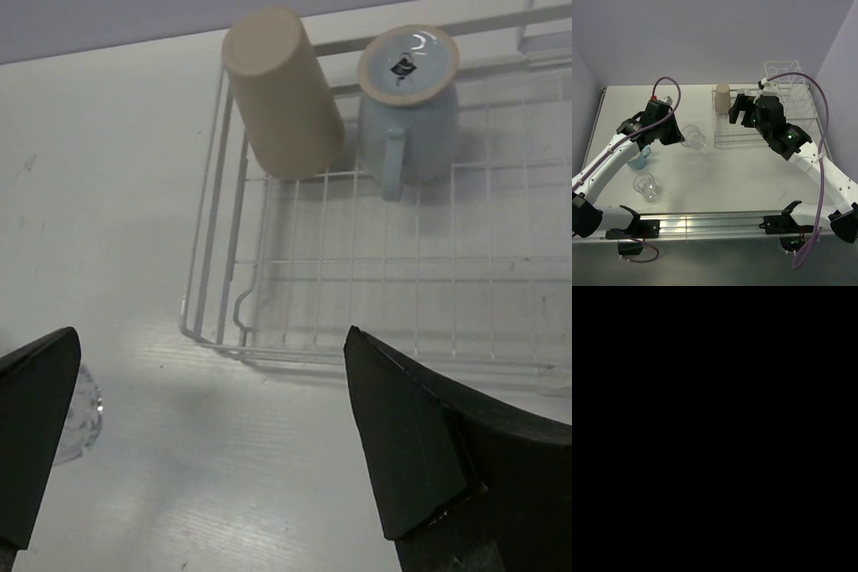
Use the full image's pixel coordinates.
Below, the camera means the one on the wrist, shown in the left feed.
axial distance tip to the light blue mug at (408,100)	8.5 inches
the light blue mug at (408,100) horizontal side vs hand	right
